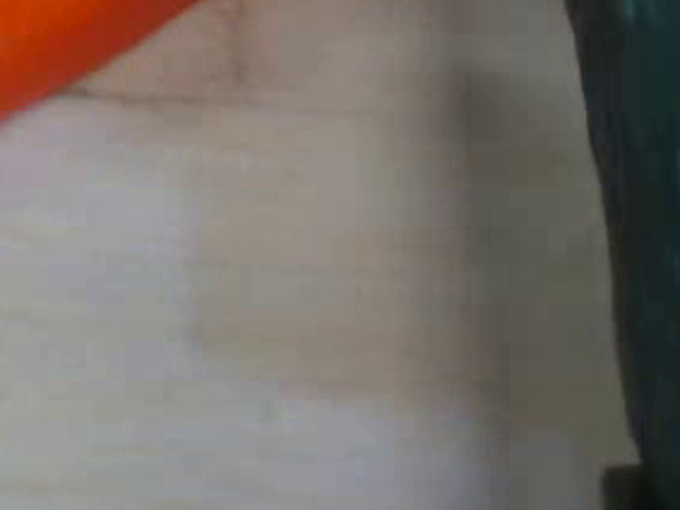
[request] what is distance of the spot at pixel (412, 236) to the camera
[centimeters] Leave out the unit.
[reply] 25.4
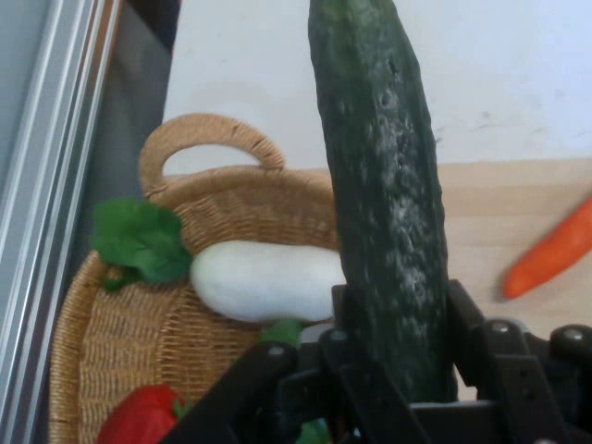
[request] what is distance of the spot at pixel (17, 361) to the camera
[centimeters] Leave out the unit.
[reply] 50.1
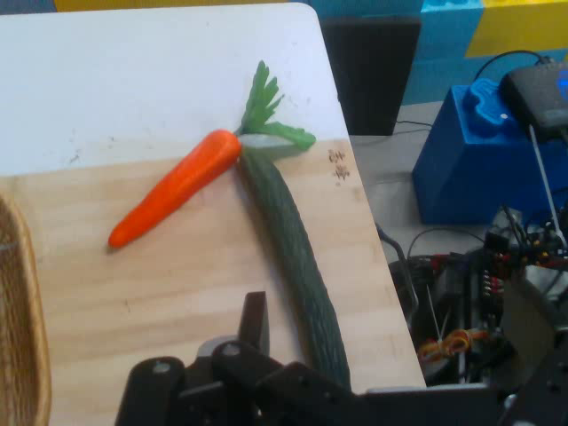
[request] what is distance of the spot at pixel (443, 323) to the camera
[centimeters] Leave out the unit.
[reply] 84.3
